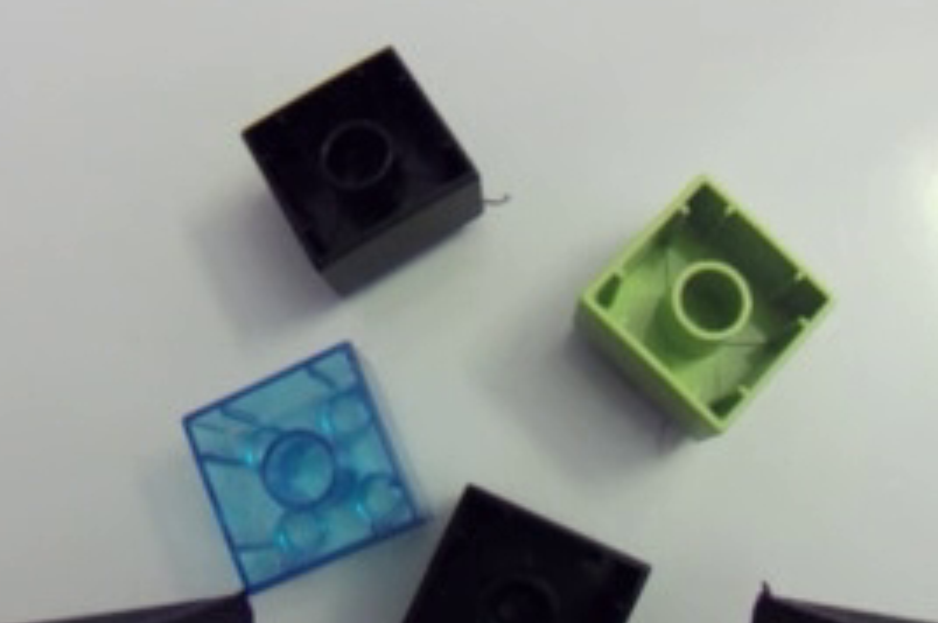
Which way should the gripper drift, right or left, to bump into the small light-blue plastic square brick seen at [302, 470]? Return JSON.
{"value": "left"}
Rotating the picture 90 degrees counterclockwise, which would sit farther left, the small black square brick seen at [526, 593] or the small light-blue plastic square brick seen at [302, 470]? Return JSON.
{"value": "the small light-blue plastic square brick"}
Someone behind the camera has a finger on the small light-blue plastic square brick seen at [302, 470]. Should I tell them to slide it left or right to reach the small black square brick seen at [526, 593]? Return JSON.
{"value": "right"}
